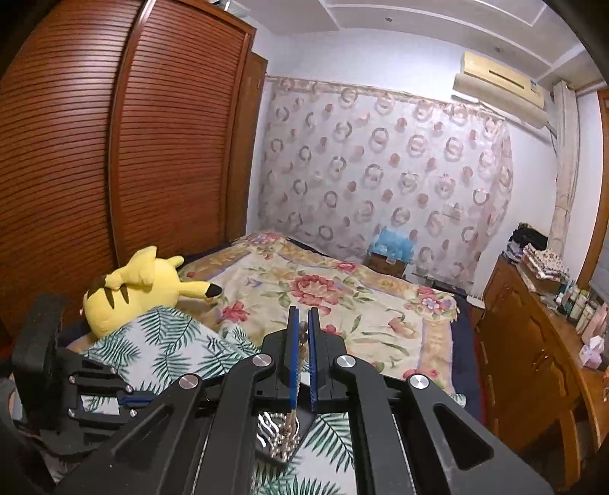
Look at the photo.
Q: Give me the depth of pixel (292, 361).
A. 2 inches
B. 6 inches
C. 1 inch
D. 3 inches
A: D.
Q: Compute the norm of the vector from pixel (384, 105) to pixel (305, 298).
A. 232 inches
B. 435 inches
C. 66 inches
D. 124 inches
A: C.
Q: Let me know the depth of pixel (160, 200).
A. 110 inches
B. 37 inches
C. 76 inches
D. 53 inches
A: B.
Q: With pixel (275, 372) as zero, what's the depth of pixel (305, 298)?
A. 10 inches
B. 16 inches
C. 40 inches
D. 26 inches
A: C.
